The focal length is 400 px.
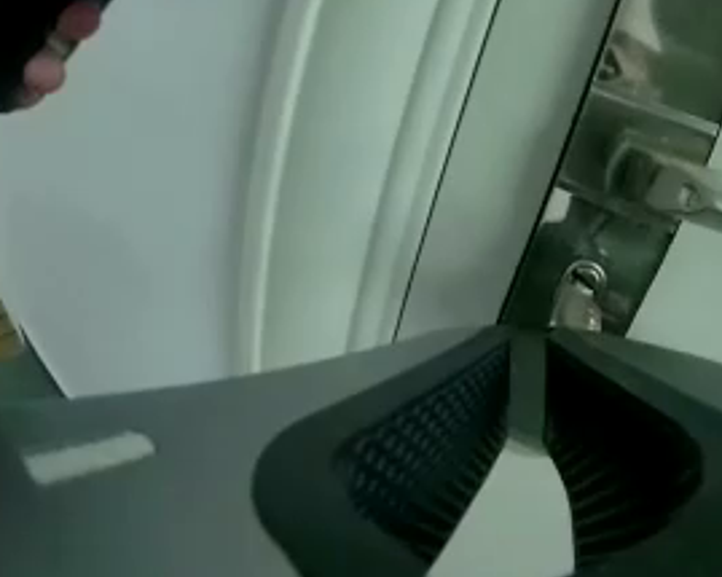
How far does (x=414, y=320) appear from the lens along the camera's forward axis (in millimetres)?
266

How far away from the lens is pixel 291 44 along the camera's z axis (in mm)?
207

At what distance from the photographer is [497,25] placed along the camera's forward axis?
0.522ft

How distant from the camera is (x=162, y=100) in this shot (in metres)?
0.342

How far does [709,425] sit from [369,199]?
0.203 m

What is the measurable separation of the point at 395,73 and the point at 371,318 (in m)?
0.155

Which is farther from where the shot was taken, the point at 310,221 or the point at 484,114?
the point at 310,221

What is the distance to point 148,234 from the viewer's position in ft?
1.368

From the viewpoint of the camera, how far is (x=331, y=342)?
1.019ft

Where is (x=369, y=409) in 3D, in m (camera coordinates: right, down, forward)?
(0.001, 0.023, 0.086)

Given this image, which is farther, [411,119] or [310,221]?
[310,221]

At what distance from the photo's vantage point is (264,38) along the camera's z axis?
0.247m

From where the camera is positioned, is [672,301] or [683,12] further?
[672,301]

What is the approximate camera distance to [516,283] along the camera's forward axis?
8.38 inches

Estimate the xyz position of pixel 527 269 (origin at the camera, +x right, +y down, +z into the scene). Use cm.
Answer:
(8.5, -0.6, 20.5)

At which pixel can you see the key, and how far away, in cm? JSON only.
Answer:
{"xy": [581, 299], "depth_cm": 19.4}

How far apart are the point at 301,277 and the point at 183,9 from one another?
0.769 ft

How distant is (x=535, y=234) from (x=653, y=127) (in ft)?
0.264
